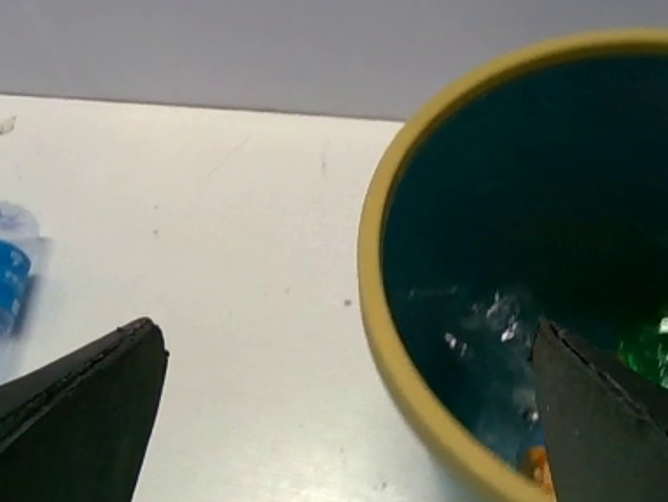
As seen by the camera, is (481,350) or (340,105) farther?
(340,105)

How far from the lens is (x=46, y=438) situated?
100mm

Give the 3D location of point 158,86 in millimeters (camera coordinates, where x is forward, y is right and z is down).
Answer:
(751, -188, -177)

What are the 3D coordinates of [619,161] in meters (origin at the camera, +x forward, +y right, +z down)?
(0.376, 0.161, -0.050)

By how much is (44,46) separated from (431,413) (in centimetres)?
67.6

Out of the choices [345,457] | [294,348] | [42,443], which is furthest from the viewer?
[294,348]

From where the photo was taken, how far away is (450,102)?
32.1 centimetres

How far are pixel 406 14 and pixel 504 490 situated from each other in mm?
480

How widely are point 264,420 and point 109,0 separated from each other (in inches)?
16.89

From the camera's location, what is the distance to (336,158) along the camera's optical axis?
27.00 inches

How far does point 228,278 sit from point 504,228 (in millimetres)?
293

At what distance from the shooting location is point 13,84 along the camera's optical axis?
812 mm

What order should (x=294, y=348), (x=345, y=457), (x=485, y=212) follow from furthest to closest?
(x=294, y=348) → (x=345, y=457) → (x=485, y=212)

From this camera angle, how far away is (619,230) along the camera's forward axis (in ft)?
1.358

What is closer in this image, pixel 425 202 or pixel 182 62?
pixel 425 202

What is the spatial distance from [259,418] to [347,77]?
33.7 centimetres

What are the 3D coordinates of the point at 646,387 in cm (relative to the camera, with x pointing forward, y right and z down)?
(10.2, 4.8, 2.1)

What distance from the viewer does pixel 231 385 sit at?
1.836 feet

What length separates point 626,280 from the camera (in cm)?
44.1

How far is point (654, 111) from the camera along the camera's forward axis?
1.135 feet

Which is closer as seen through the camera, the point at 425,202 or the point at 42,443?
the point at 42,443

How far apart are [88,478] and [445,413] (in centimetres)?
14.1

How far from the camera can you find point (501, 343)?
408 millimetres
